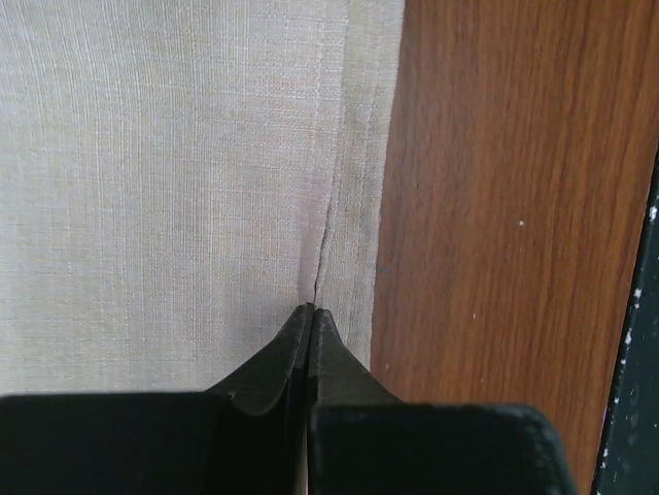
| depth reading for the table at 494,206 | 18 cm |
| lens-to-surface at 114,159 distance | 14 cm |
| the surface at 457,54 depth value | 17 cm |
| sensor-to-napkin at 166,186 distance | 15 cm |
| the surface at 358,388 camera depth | 8 cm |
